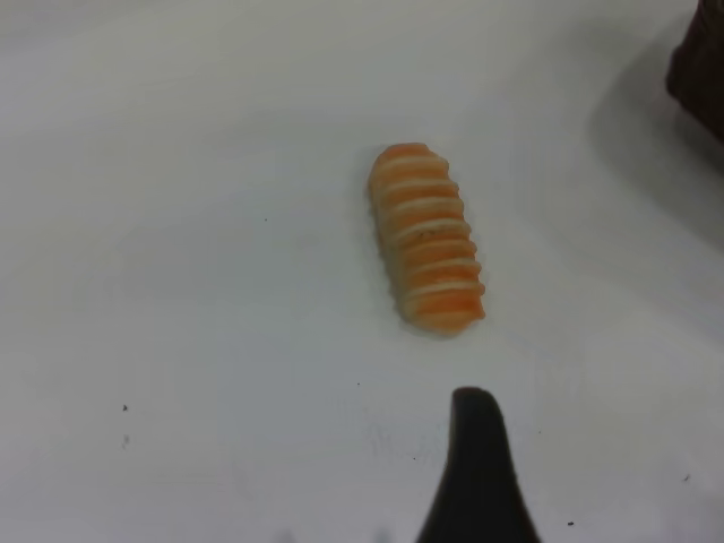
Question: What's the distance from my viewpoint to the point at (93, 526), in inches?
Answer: 16.5 inches, roughly.

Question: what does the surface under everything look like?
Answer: white, with small dark specks

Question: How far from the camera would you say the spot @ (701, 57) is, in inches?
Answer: I'd estimate 19.8 inches.

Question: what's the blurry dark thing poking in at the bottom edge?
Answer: probably a gripper finger

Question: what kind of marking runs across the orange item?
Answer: raised ridges with pale stripes

